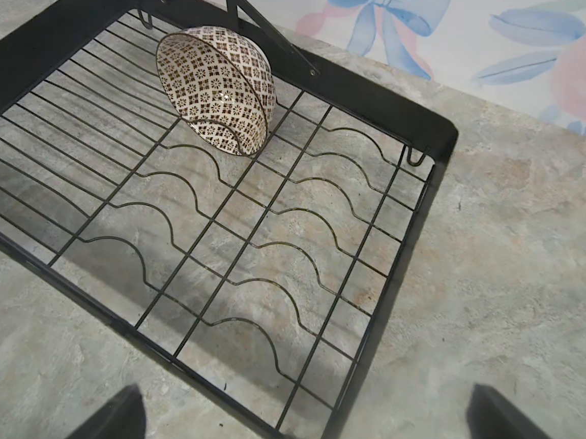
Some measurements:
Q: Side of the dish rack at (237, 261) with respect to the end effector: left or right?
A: Should be left.
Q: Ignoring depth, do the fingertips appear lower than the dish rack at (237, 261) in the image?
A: Yes.
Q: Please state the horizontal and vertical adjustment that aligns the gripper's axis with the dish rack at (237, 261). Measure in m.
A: You'd move 0.059 m to the left and 0.089 m down.
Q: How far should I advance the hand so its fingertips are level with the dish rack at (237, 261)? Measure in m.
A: 0.192 m along the approach axis.
